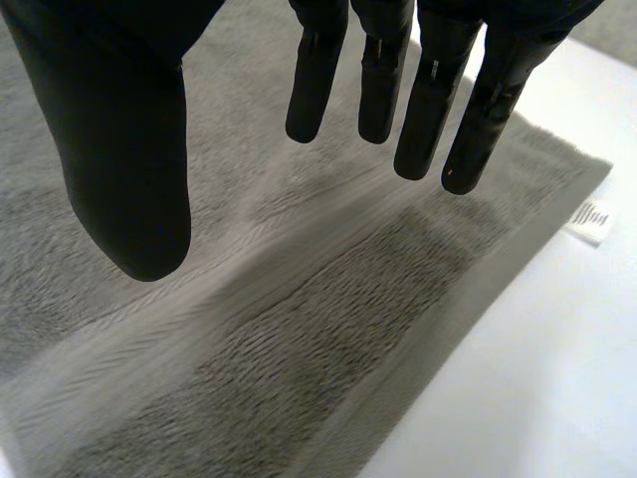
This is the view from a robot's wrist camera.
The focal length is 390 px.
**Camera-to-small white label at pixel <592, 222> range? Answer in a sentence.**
The estimated depth of the small white label at pixel <592, 222> from the camera is 26.8 centimetres.

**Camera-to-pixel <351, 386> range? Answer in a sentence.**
The estimated depth of pixel <351, 386> from the camera is 17.4 centimetres.

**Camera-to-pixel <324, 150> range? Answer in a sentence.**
The estimated depth of pixel <324, 150> from the camera is 26.6 centimetres.

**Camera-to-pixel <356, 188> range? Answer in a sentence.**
The estimated depth of pixel <356, 188> from the camera is 24.9 centimetres.

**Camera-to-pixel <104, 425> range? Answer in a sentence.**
The estimated depth of pixel <104, 425> from the camera is 15.1 centimetres.

